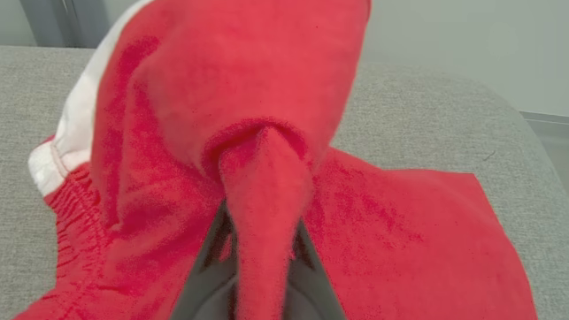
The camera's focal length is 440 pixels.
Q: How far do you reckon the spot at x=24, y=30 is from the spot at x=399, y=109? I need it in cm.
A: 52.0 centimeters
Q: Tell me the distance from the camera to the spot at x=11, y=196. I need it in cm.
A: 23.3 centimeters
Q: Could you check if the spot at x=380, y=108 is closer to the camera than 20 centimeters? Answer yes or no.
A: no
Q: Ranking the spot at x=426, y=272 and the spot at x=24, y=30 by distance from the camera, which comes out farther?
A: the spot at x=24, y=30
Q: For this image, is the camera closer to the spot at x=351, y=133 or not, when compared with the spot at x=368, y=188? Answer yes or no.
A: no
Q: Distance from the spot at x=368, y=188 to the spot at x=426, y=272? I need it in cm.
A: 6.3 centimeters
